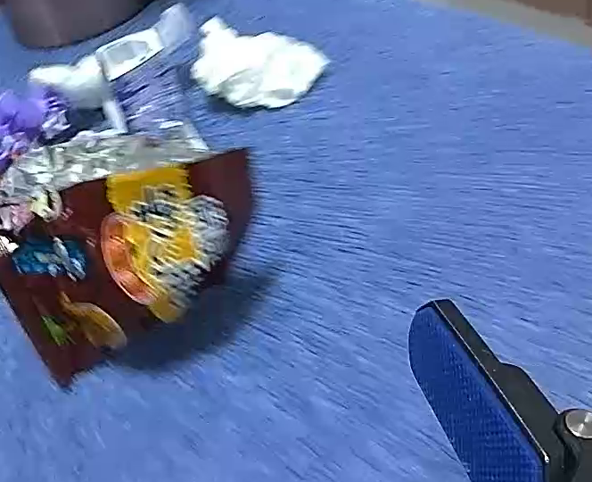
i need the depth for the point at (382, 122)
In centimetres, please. about 28.7 centimetres
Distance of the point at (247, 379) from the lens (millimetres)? about 215 millimetres
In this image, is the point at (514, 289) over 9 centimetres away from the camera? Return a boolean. true
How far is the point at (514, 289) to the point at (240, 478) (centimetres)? about 13.0 centimetres
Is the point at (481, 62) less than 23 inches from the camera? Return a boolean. true
